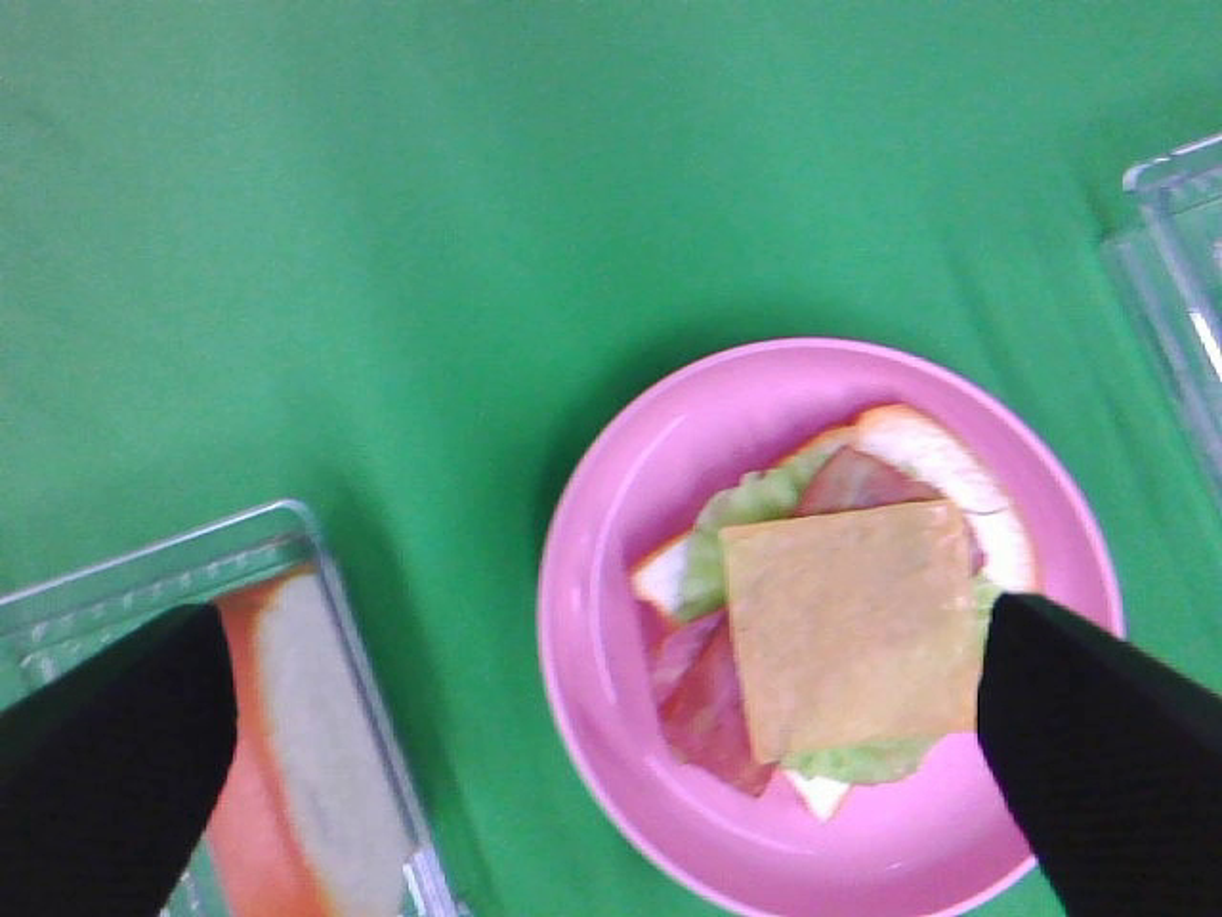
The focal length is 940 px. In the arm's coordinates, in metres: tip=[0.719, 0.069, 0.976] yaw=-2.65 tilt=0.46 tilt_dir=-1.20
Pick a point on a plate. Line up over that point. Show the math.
Plate: pixel (930, 841)
Spot straight below the gripper: (556, 565)
Error right in the image ≈ 0.137 m
Error up in the image ≈ -0.097 m
Image right, in the arm's axes = (cos(yaw), sin(yaw)) = (cos(-2.65), sin(-2.65)) = (-0.882, -0.472)
Image up, in the arm's axes = (-sin(yaw), cos(yaw)) = (0.472, -0.882)
Move = error right · image right + error up · image up = 0.137 · (-0.882, -0.472) + (-0.097) · (0.472, -0.882) = (-0.167, 0.021) m
Goal = tip + move = (0.719, 0.069) + (-0.167, 0.021) = (0.552, 0.090) m
Length of the move = √((-0.167)² + 0.021²) = 0.168 m
Lined up before the move (within 0.02 m)? 0.168 ≥ 0.02, so no
